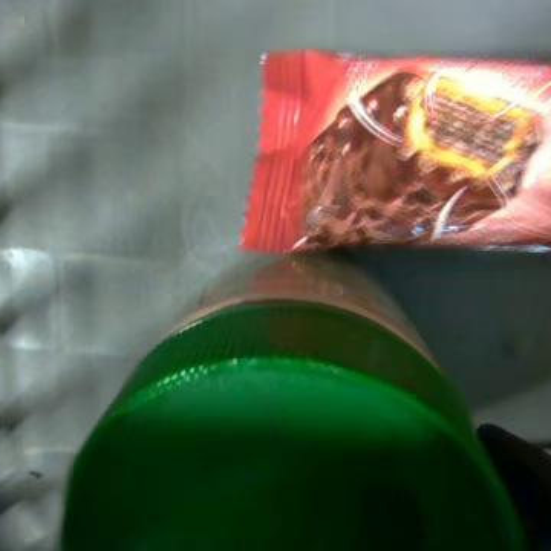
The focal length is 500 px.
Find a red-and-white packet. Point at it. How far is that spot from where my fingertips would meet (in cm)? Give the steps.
Where the fingertips would meet: at (218, 452), depth ≈ 9.5 cm
Red-and-white packet: at (476, 153), depth ≈ 11.1 cm
Ahead = object depth − fingertip depth = 11.1 − 9.5 = 1.6 cm
Right of the fingertips ≈ 5.8 cm
Down from the fingertips ≈ -6.1 cm
Distance = √(ahead² + right² + down²) = √(1.6² + 5.8² + (-6.1)²) = 8.6 cm
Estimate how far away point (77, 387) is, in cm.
16.7
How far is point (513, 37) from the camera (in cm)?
12.1
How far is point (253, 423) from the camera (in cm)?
6.5
